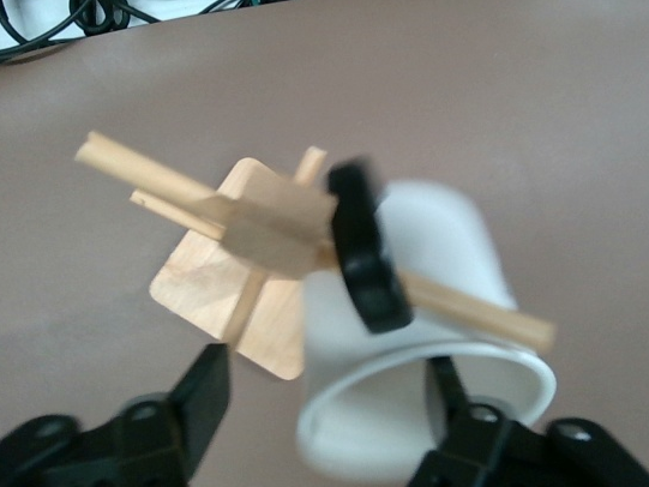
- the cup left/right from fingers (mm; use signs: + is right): 14
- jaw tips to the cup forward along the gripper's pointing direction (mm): 20
